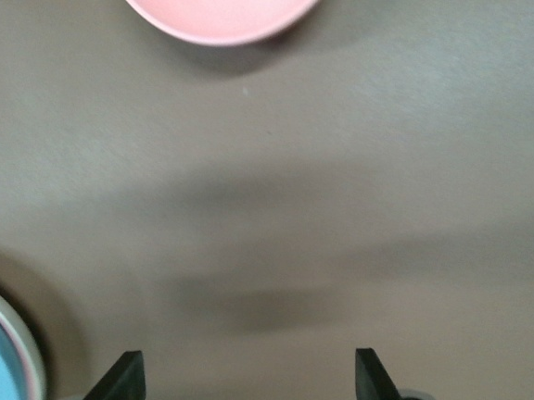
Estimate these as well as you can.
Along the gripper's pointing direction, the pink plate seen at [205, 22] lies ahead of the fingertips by 0.059 metres.
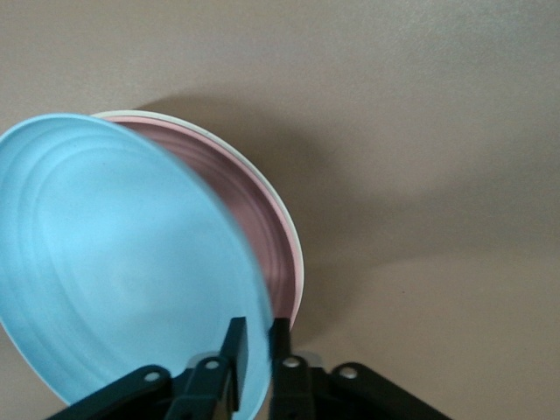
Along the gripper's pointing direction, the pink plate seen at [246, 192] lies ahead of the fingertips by 0.036 metres.
